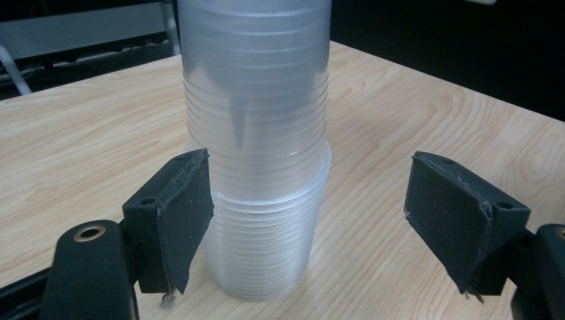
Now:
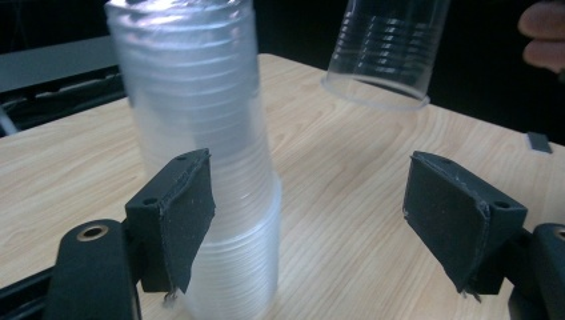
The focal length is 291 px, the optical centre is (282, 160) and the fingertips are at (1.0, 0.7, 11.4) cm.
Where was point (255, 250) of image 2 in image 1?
[294, 218]
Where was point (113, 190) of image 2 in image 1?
[136, 153]
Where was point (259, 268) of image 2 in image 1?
[294, 240]
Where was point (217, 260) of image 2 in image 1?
[253, 222]
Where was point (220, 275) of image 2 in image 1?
[253, 239]
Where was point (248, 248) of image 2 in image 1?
[287, 215]
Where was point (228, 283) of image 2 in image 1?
[260, 250]
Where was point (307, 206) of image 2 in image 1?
[338, 181]
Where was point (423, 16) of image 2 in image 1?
out of view
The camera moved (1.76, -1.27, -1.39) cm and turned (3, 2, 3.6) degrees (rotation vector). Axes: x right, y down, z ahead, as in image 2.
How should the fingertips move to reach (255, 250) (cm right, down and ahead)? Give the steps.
Match in image 1: (294, 218)
Lens distortion: small
Without the rotation = (294, 218) rotated by (-3, -2, -3.6) degrees = (288, 233)
Shift in x = 288 − 255 = 33 px
Pixels from centre = 288 − 282 = 6 px
Depth = (focal length × move right − pixels from centre × move ahead) / shift = (291 × 1.76 − 6 × (-1.39)) / 33 = (512.16 − (-8.34)) / 33 = 520.5 / 33 = 15.8 cm
Right of the camera = (x − centre x) × depth / focal length = (255 − 282) × 15.8 / 291 = -1.5 cm
Down from the camera = (y − centre y) × depth / focal length = (250 − 160) × 15.8 / 291 = 4.9 cm
Offset = (right, down, depth) − fingertips = (-1.5, 4.9, 15.8) − (1.0, 0.7, 11.4) = (-2.5, 4.2, 4.4) cm
Would the fingertips close on that exact spot? no
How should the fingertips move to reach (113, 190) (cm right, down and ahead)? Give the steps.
Match in image 1: (136, 153)
Lens distortion: small
Without the rotation = (136, 153) rotated by (-3, -2, -3.6) degrees = (123, 178)
Shift in y = 178 − 190 = -12 px
Pixels from centre = 178 − 160 = 18 px
Depth = (focal length × move down − pixels from centre × move ahead) / shift = (291 × (-1.27) − 18 × (-1.39)) / (-12) = (-369.57 − (-25.02)) / (-12) = -344.55 / (-12) = 28.7 cm
Right of the camera ≈ -16.8 cm
Down from the camera ≈ 2.9 cm
Offset = (right, down, depth) − fingertips = (-16.8, 2.9, 28.7) − (1.0, 0.7, 11.4) = (-17.8, 2.2, 17.3) cm
Would the fingertips close on that exact spot? no
